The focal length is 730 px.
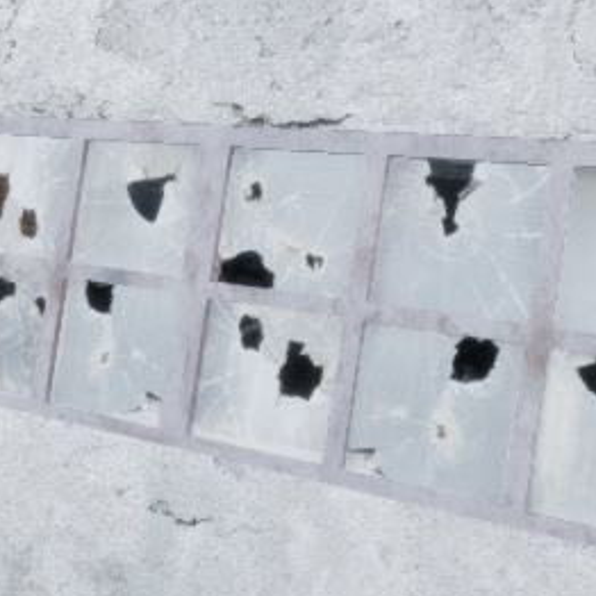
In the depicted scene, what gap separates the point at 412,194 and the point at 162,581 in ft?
41.1

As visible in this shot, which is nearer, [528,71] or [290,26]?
[528,71]

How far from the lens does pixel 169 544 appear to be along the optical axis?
5601mm

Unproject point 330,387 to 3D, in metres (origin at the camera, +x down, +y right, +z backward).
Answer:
(1.47, 0.59, -11.79)

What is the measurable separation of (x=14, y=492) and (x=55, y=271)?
1.87 m

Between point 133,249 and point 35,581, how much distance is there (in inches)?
331

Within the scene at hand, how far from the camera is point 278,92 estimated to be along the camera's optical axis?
18.1ft

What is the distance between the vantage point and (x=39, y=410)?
6.35 m

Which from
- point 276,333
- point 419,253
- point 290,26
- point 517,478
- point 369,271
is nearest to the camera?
point 517,478

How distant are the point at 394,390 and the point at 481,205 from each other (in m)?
5.88

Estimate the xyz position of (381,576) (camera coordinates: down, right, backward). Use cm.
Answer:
(188, 58, -481)

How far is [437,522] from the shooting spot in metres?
4.67

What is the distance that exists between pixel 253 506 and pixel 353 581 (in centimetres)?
91

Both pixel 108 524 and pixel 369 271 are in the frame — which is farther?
pixel 108 524

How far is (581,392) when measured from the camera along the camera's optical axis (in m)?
21.1

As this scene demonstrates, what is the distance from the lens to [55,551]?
609 centimetres

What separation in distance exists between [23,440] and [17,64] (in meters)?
3.26

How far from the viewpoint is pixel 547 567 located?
432 cm

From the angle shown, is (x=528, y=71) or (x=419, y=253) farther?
(x=419, y=253)

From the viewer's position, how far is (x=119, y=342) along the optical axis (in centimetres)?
1801

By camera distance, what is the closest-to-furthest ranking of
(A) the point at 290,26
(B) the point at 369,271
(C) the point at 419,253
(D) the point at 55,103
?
(B) the point at 369,271
(A) the point at 290,26
(D) the point at 55,103
(C) the point at 419,253

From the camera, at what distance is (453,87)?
4.89 meters

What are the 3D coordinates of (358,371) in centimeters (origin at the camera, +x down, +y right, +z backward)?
(53, 45, -512)
